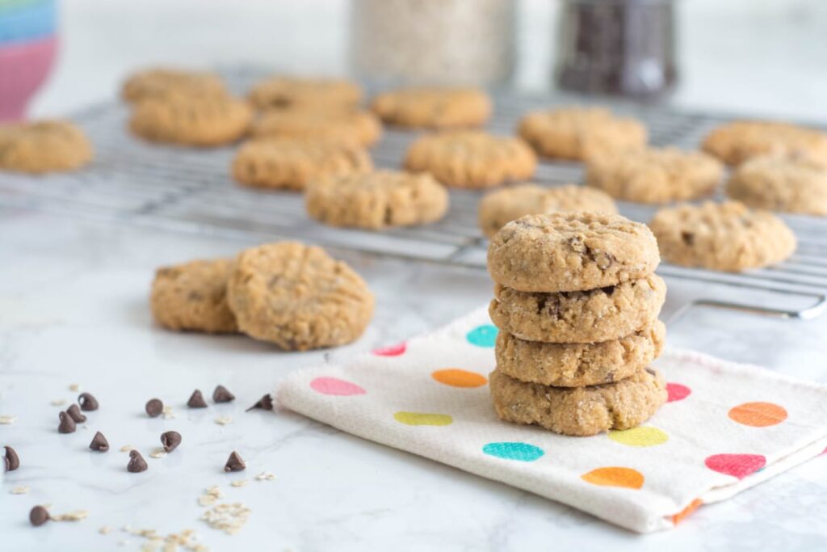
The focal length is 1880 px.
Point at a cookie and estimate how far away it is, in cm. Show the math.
Position in the image: (579, 312)
Edges: (491, 318), (661, 305)
Apparent span = √((661 - 491)² + (318 - 305)²) = 170 px
Actual span ≈ 5.1 cm
Depth = focal length × actual span / apparent span = 1880 × 5.1 / 170 = 56.4 cm
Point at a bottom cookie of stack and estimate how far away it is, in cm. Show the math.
Position in the image: (580, 402)
Edges: (493, 404), (665, 401)
Apparent span = √((665 - 493)² + (404 - 401)²) = 172 px
Actual span ≈ 5.3 cm
Depth = focal length × actual span / apparent span = 1880 × 5.3 / 172 = 57.9 cm
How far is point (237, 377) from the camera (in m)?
0.64
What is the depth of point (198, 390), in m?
0.61
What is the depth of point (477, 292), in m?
0.72
